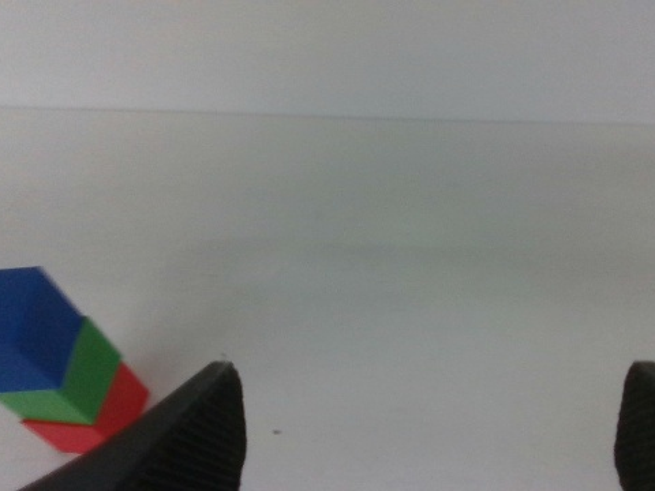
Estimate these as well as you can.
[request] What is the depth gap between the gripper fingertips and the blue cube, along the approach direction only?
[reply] 0.185 meters
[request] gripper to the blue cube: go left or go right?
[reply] left
